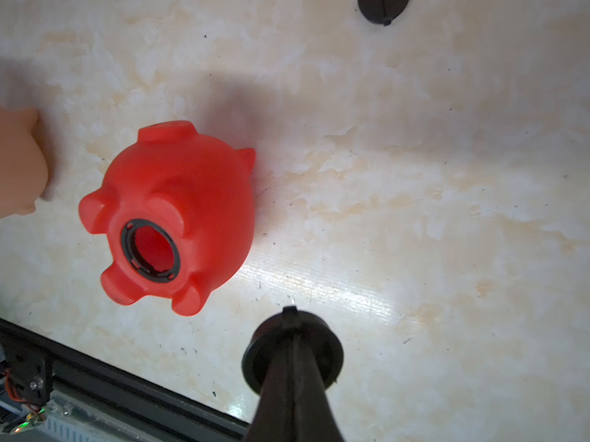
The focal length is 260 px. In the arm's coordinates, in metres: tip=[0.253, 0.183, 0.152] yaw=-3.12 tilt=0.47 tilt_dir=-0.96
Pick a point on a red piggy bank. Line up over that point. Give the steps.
Red piggy bank: at (170, 206)
Going straight down, the gripper lands at: (338, 250)
Gap right in the picture ≈ -0.082 m
Gap up in the picture ≈ 0.043 m
Picture right, in the arm's axes = (cos(yaw), sin(yaw)) = (cos(-3.12), sin(-3.12)) = (-1.000, -0.022)
Picture up, in the arm's axes = (-sin(yaw), cos(yaw)) = (0.022, -1.000)
Move = gap right · picture right + gap up · picture up = -0.082 · (-1.000, -0.022) + 0.043 · (0.022, -1.000) = (0.083, -0.041) m
Goal = tip + move = (0.253, 0.183) + (0.083, -0.041) = (0.336, 0.142) m
Length of the move = √(0.083² + (-0.041)²) = 0.093 m
Lined up already (within 0.02 m)? 0.093 ≥ 0.02, so no
